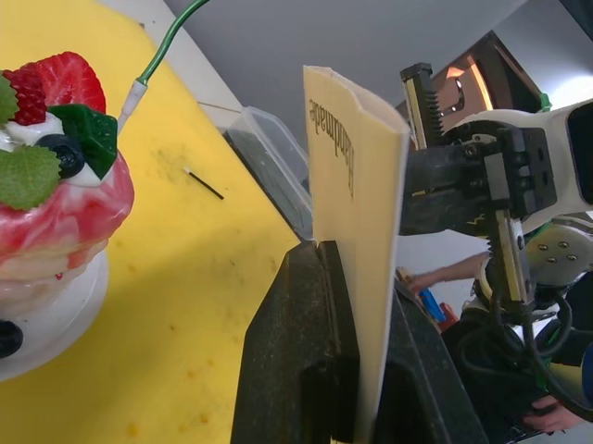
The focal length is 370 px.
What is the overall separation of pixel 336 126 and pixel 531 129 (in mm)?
112

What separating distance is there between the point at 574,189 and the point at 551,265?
4.60 inches

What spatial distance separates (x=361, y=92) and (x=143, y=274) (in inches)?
7.06

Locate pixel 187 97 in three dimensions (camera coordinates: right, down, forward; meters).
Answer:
(-0.120, -0.137, 0.418)

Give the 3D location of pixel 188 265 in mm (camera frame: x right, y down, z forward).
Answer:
(-70, 31, 245)

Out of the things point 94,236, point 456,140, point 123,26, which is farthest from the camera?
point 123,26

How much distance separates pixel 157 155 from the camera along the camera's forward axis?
292 millimetres

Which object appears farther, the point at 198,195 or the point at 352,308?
the point at 198,195

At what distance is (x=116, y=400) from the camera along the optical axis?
0.15 m

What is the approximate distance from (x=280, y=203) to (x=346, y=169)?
0.39 meters

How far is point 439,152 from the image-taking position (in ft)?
0.46

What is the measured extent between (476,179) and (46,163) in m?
0.15

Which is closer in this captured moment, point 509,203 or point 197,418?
point 509,203

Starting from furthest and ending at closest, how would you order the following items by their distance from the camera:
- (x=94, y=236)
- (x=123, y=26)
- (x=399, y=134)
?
(x=123, y=26) > (x=94, y=236) > (x=399, y=134)

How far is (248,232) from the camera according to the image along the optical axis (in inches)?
13.41

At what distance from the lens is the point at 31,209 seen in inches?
4.14

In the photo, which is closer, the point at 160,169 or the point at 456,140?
the point at 456,140

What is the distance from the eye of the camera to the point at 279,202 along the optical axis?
45.0 centimetres

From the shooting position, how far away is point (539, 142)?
14.5 cm

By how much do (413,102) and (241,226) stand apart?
0.21 meters

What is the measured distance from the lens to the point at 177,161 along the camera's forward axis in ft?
1.02

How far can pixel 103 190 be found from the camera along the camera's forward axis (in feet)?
0.43

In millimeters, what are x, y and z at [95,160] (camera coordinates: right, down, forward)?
(-65, -19, 122)
